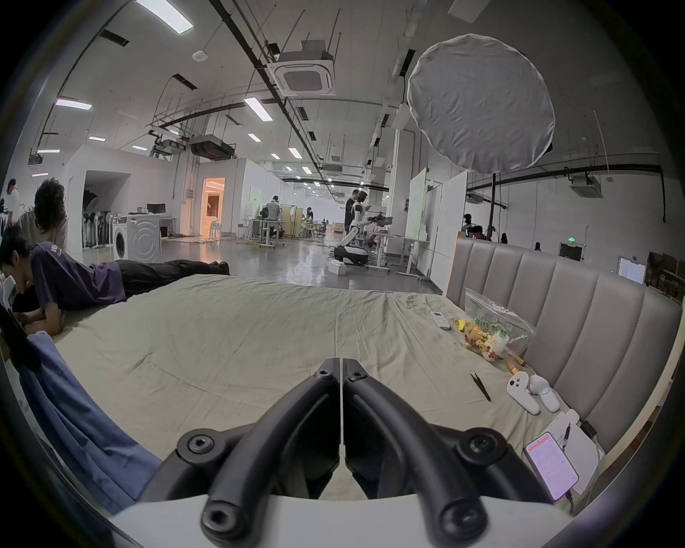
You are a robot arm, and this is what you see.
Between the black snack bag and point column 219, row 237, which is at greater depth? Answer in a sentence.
This photo doesn't show any black snack bag.
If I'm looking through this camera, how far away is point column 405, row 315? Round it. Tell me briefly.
0.8 metres.
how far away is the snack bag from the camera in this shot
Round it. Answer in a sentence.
The snack bag sits about 0.5 metres away.
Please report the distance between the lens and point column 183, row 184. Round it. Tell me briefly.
Approximately 5.3 metres.
